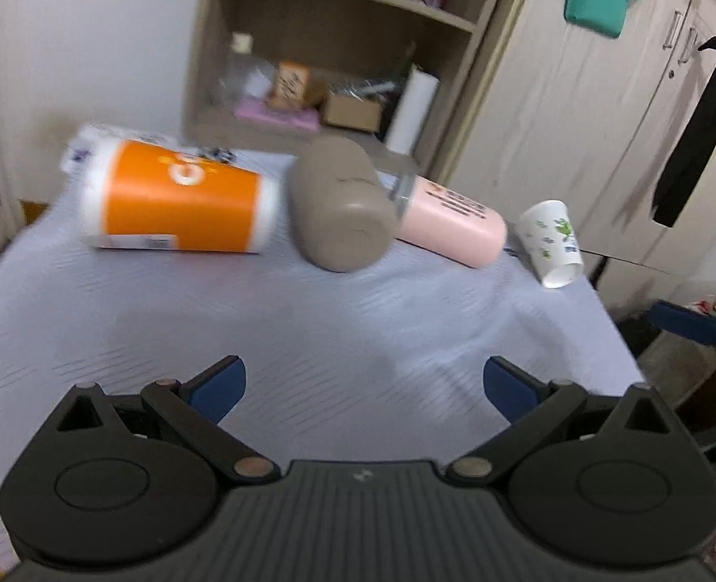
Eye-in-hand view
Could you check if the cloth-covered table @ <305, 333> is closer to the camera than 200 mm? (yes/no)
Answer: no
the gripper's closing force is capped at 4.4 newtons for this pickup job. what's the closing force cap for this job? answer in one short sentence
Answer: the closing force is capped at 4.4 newtons.
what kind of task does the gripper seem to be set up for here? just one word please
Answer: grasping
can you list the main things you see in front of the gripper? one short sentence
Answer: there's an orange and white container, a rounded grey-brown object, a pink tumbler and a small white printed cup on a table.
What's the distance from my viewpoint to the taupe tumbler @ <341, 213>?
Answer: 250 mm
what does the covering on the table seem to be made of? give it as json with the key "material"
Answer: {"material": "fabric"}
